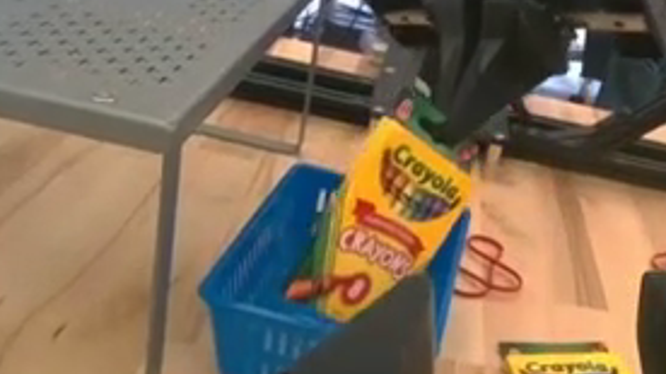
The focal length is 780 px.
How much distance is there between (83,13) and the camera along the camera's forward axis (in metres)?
0.39

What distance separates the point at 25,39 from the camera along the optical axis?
345 mm

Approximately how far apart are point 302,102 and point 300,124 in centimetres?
3.3

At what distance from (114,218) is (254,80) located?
0.24 meters

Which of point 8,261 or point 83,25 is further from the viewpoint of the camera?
point 8,261

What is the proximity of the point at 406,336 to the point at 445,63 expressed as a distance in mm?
349

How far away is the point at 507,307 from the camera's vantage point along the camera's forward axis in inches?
19.47

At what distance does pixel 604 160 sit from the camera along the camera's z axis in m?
0.69

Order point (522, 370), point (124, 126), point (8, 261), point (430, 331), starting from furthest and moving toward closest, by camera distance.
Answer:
point (8, 261), point (522, 370), point (124, 126), point (430, 331)

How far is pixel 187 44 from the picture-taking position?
14.66 inches

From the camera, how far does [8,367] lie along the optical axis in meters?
0.40

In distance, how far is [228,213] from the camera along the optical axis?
0.55m

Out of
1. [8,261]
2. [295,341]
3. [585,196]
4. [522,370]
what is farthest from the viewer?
[585,196]

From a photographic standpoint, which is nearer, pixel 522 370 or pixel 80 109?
pixel 80 109

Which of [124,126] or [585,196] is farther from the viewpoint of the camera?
[585,196]

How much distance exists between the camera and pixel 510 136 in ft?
2.30

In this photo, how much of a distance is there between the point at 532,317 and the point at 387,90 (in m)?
0.30

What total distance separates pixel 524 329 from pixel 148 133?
0.28 meters

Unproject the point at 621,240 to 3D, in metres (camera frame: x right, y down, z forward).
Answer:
(0.229, 0.043, 0.595)

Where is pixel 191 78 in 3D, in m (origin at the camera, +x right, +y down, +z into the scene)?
(-0.056, -0.045, 0.338)

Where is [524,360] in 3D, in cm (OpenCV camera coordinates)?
(10.9, 9.9, 43.4)

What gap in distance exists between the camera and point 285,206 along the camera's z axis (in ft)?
1.58

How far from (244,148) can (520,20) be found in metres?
0.30
